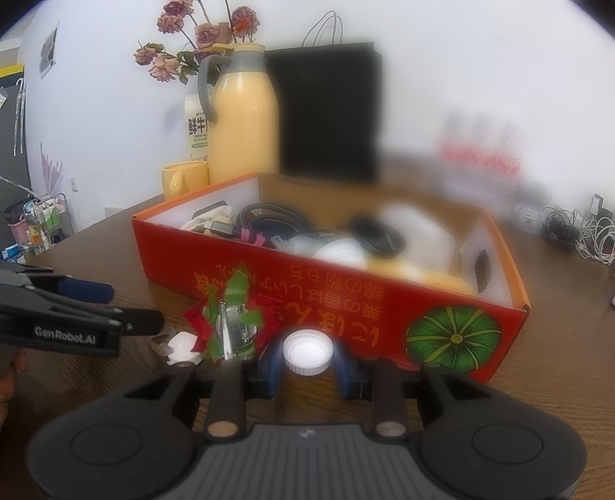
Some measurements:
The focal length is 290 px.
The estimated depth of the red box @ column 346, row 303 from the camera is 17.1 centimeters.
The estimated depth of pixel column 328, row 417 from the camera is 15.1 centimeters.
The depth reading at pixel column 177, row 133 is 76.7 centimeters.
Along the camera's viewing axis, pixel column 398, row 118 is 53.9 centimeters out.
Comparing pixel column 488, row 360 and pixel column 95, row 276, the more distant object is pixel column 95, row 276.
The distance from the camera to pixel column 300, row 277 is 17.5 centimeters.
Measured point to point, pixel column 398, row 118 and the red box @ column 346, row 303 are 54.9 centimeters apart.
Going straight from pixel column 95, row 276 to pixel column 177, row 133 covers 69.3 centimeters.
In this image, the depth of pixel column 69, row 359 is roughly 16.6 centimeters.
